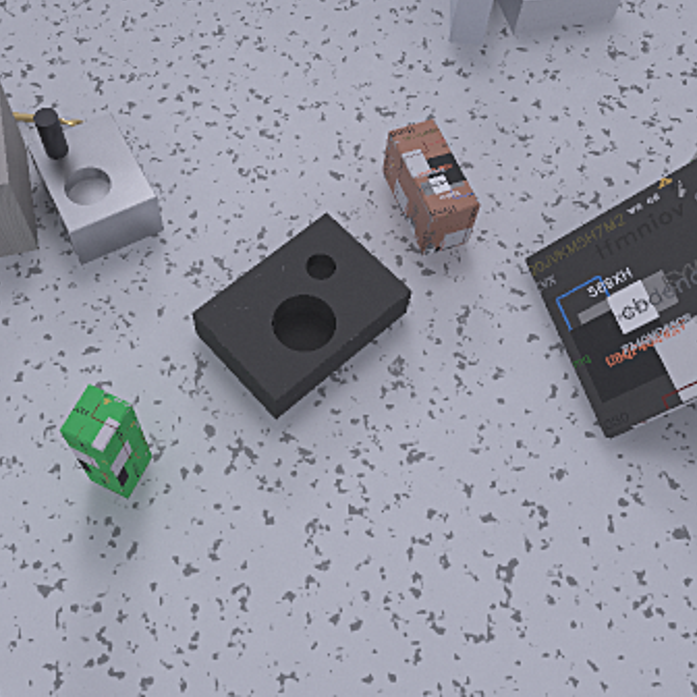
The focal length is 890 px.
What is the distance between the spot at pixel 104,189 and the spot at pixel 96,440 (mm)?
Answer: 159
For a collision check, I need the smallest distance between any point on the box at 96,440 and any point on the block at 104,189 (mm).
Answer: 98
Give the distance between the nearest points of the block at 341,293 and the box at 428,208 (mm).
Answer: 30
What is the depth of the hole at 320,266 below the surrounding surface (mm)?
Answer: 9
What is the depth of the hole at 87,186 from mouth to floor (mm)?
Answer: 9
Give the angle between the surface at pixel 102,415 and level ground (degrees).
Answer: 0
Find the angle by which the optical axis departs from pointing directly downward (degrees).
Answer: 26
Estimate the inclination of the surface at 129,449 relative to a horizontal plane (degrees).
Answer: 90
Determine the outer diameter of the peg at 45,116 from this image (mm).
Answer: 12
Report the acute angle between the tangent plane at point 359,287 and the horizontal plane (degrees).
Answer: 0
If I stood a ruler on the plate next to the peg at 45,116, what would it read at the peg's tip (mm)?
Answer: 26
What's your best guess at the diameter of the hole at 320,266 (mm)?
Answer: 15
